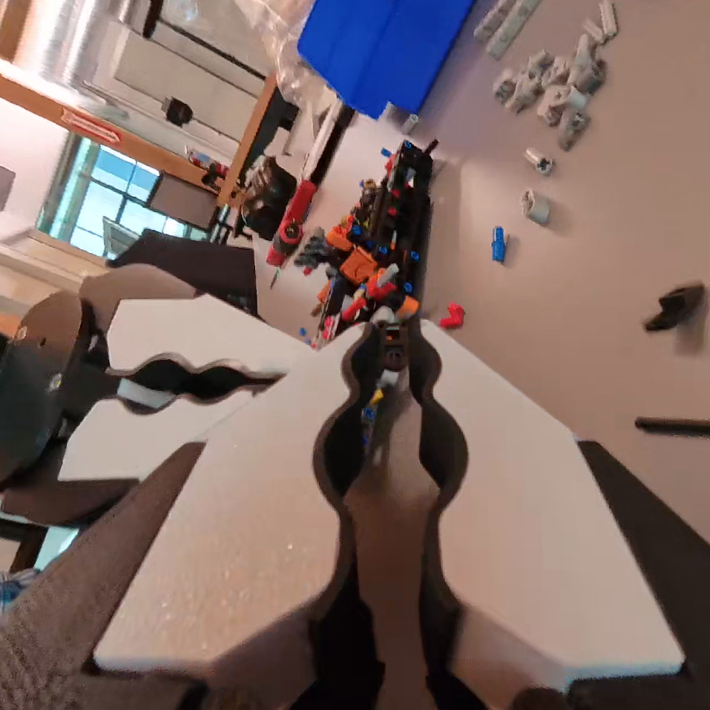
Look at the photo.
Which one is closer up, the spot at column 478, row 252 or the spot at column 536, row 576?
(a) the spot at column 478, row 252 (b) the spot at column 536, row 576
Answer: b
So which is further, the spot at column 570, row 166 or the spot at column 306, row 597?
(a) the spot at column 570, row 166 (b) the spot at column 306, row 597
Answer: a
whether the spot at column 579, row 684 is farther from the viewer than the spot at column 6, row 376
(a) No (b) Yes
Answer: a
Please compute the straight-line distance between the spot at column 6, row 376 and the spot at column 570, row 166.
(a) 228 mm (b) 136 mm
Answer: a
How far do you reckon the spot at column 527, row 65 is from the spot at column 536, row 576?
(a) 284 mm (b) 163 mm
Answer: a
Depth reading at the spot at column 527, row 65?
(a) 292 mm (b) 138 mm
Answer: a
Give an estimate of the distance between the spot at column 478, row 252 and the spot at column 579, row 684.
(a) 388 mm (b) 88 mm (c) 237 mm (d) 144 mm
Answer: c
